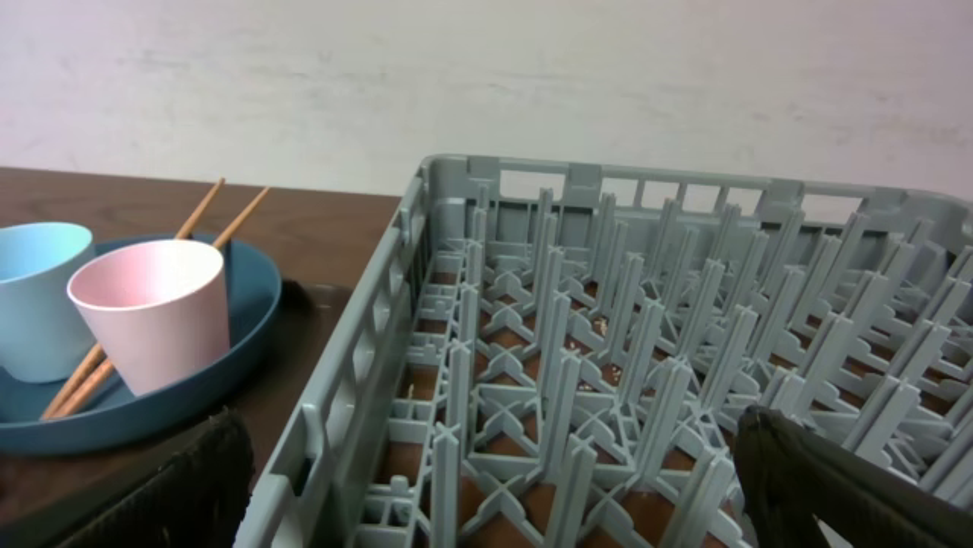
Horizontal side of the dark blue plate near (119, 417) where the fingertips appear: right
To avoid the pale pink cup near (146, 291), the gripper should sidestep right.
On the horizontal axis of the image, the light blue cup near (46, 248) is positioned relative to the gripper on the left.
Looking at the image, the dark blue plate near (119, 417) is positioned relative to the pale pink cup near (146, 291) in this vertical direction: down.
